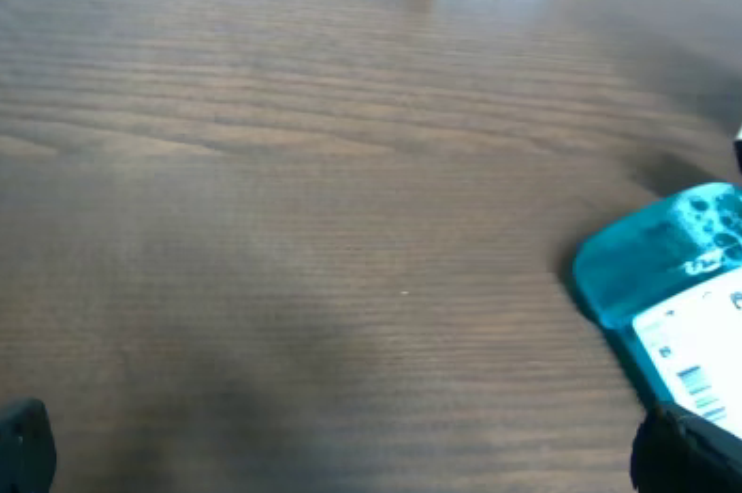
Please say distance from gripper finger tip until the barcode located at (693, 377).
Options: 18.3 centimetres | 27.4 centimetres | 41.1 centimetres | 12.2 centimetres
18.3 centimetres
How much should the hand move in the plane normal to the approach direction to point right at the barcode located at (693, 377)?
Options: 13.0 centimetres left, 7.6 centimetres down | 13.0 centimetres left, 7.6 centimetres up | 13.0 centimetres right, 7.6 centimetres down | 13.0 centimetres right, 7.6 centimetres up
13.0 centimetres right, 7.6 centimetres down
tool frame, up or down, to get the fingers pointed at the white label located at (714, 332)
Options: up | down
down
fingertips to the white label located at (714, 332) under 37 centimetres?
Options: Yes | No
Yes
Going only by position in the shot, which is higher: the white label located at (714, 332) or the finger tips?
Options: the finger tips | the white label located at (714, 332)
the white label located at (714, 332)
